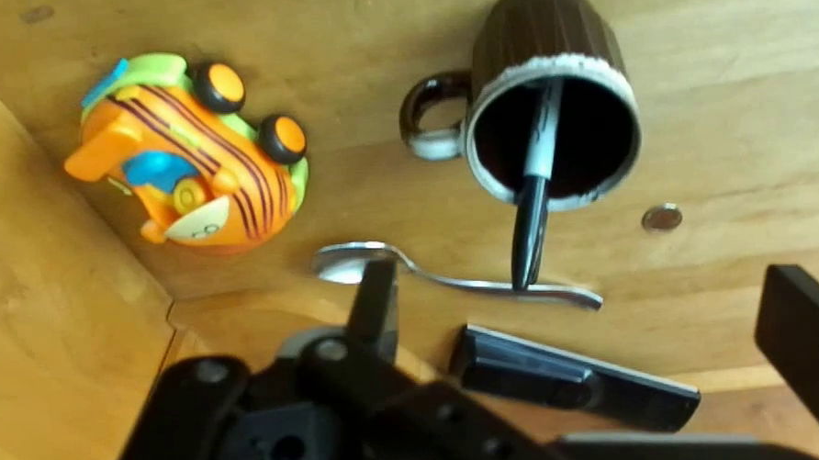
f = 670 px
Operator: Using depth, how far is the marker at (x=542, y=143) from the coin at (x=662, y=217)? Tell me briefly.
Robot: The marker and the coin are 170 mm apart.
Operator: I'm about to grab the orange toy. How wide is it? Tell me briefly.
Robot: Edge to edge, the orange toy spans 77 mm.
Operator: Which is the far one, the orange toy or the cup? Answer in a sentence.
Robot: Of the orange toy and the cup, the more distant from the viewpoint is the orange toy.
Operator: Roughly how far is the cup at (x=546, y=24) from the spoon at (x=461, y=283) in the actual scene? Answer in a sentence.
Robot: In the real scene, the cup and the spoon are separated by 229 mm, point to point.
